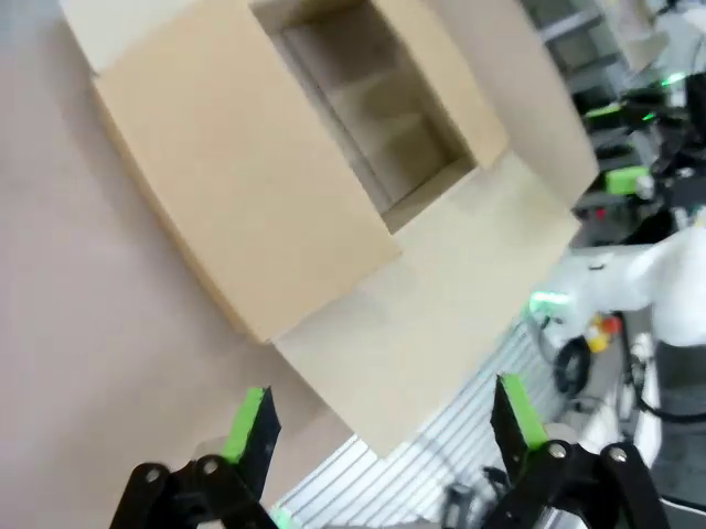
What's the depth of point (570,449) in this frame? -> 9.0 centimeters.
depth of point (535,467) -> 8.6 centimeters.
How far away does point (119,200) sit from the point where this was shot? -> 34.2 centimeters.
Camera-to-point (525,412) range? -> 10.7 centimeters.
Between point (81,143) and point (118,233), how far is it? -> 10.0 centimeters.
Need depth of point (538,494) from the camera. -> 7.9 centimeters.
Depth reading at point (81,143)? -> 31.8 centimeters.
